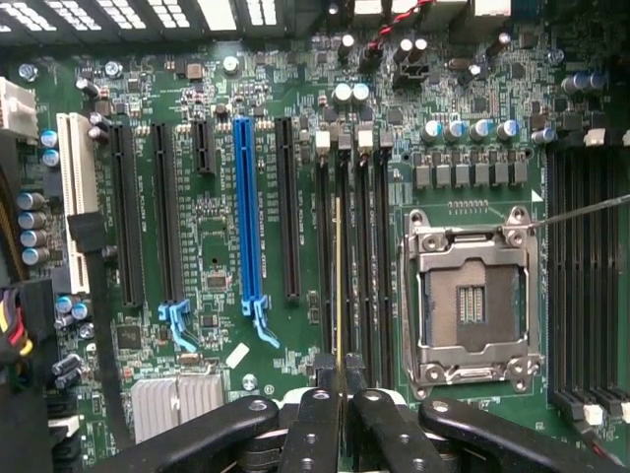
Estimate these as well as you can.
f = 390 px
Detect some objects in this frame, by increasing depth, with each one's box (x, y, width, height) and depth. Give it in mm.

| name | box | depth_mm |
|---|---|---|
| black flat cable | [67, 212, 66, 238] | 176 |
| green motherboard | [11, 18, 617, 446] | 188 |
| silver metal heatsink | [131, 374, 93, 69] | 195 |

